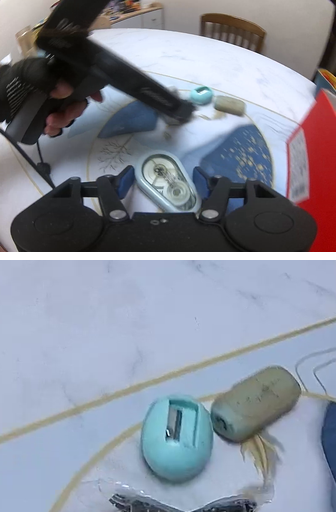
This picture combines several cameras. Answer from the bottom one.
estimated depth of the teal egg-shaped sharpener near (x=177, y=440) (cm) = 18.5
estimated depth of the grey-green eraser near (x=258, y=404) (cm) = 21.3
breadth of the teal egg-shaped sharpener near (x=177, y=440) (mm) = 30
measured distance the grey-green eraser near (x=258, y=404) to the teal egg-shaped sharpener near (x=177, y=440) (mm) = 50
